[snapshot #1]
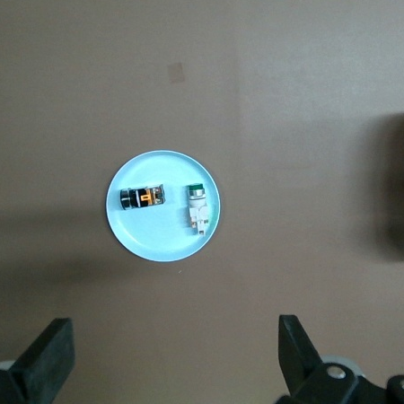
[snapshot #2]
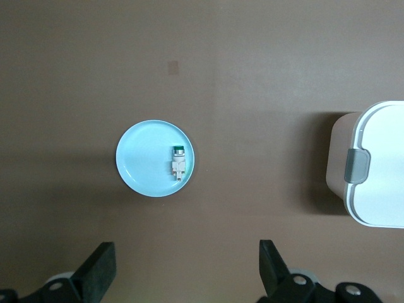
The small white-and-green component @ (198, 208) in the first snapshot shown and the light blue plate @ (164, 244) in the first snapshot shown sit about 0.094 metres from each other.
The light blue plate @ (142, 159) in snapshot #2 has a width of 0.188 metres.
